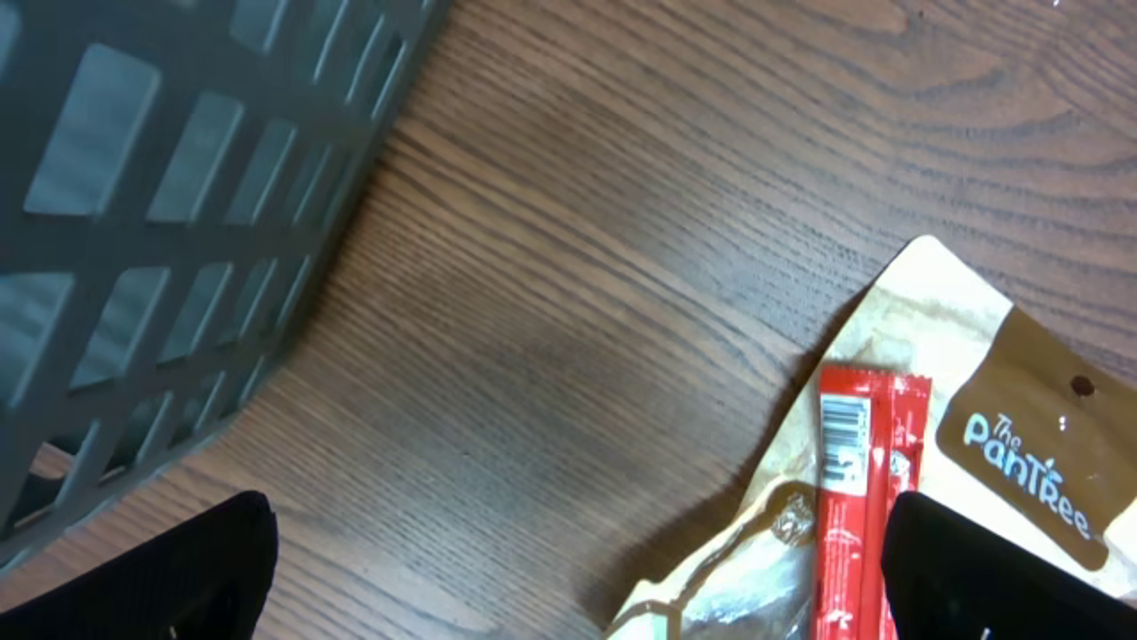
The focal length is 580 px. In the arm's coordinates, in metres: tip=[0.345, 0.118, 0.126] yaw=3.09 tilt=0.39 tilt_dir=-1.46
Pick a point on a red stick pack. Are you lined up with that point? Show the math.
Red stick pack: pixel (874, 400)
Going straight down, the gripper lands at: (592, 384)
Error right in the image ≈ 0.096 m
Error up in the image ≈ 0.001 m
Image right, in the arm's axes = (cos(yaw), sin(yaw)) = (cos(3.09), sin(3.09)) = (-0.999, 0.052)
Image up, in the arm's axes = (-sin(yaw), cos(yaw)) = (-0.052, -0.999)
Move = error right · image right + error up · image up = 0.096 · (-0.999, 0.052) + 0.001 · (-0.052, -0.999) = (-0.096, 0.004) m
Target = tip + move = (0.345, 0.118) + (-0.096, 0.004) = (0.249, 0.122) m
Distance to move = √((-0.096)² + 0.004²) = 0.096 m
Lined up (within 0.02 m)? 0.096 ≥ 0.02, so no
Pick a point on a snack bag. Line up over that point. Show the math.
Snack bag: pixel (1027, 461)
Going straight down, the gripper lands at: (592, 384)
Error right in the image ≈ 0.151 m
Error up in the image ≈ -0.020 m
Image right, in the arm's axes = (cos(yaw), sin(yaw)) = (cos(3.09), sin(3.09)) = (-0.999, 0.052)
Image up, in the arm's axes = (-sin(yaw), cos(yaw)) = (-0.052, -0.999)
Move = error right · image right + error up · image up = 0.151 · (-0.999, 0.052) + (-0.020) · (-0.052, -0.999) = (-0.150, 0.028) m
Target = tip + move = (0.345, 0.118) + (-0.150, 0.028) = (0.195, 0.146) m
Distance to move = √((-0.150)² + 0.028²) = 0.153 m
Lined up before the move (within 0.02 m)? 0.153 ≥ 0.02, so no
